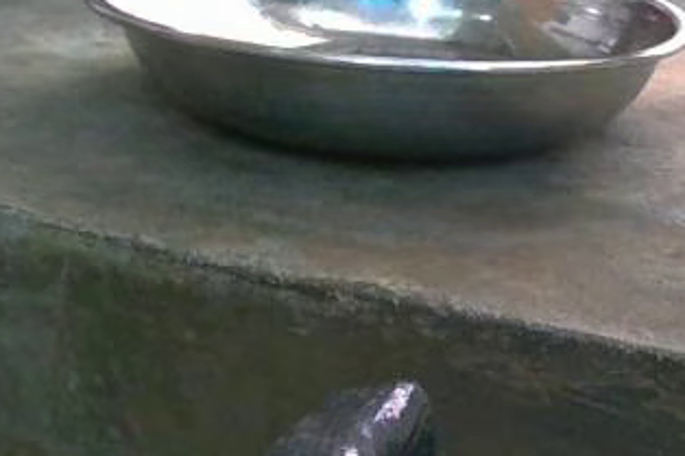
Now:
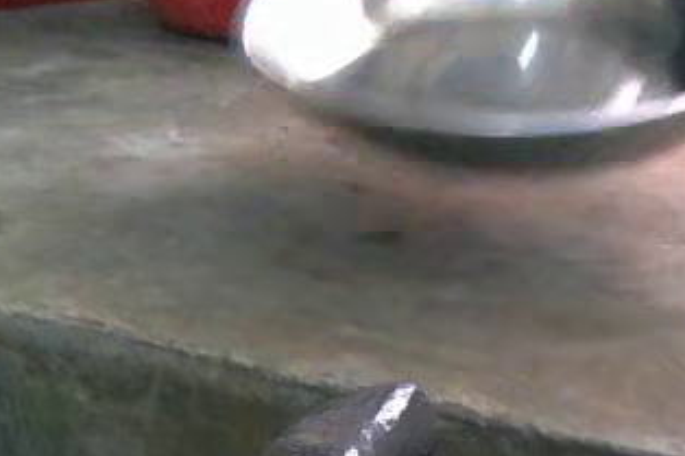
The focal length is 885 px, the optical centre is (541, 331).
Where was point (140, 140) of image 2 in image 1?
[62, 40]
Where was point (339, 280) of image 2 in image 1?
[260, 171]
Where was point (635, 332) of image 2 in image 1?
[560, 223]
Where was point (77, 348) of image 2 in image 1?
out of view
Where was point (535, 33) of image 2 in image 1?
moved
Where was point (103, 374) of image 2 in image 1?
[9, 259]
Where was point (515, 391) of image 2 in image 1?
[432, 273]
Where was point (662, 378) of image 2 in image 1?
[583, 264]
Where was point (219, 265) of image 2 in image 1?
[135, 155]
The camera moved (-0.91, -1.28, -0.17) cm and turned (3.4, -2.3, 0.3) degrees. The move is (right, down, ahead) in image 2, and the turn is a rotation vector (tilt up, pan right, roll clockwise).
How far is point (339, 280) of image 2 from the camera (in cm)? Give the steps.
Match in image 1: (260, 171)
Lens distortion: small
Without the rotation = (260, 171) rotated by (-3.4, 2.3, -0.3) degrees = (300, 228)
Disparity in y = 228 - 280 = -52 px
Pixels from centre = 228 - 331 = -103 px
Depth = (focal length * move down - pixels from centre * move ahead) / disparity = (885 * (-1.28) - (-103) * (-0.17)) / (-52) = (-1132.8 - 17.51) / (-52) = -1150.31 / (-52) = 22.1 cm
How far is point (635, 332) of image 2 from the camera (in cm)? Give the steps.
Match in image 1: (560, 223)
Lens distortion: small
Without the rotation = (560, 223) rotated by (-3.4, 2.3, -0.3) degrees = (595, 276)
Disparity in y = 276 - 332 = -56 px
Pixels from centre = 276 - 331 = -55 px
Depth = (focal length * move down - pixels from centre * move ahead) / disparity = (885 * (-1.28) - (-55) * (-0.17)) / (-56) = (-1132.8 - 9.35) / (-56) = -1142.15 / (-56) = 20.4 cm
